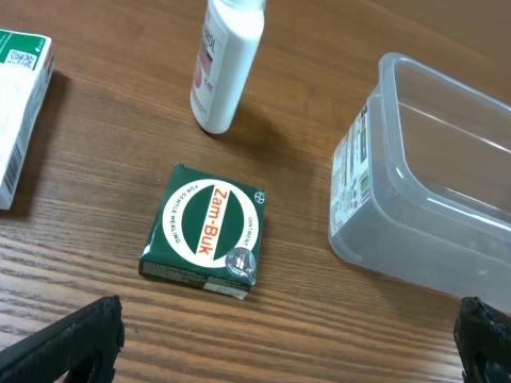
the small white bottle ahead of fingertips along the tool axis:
16.7 cm
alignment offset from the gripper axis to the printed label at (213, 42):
Left: 4.7 cm / up: 6.2 cm
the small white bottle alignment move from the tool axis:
Left: 4.6 cm / up: 3.4 cm
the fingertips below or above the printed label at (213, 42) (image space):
Below
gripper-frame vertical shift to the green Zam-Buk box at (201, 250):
Down: 3.9 cm
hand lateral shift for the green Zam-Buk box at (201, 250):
Left: 4.8 cm
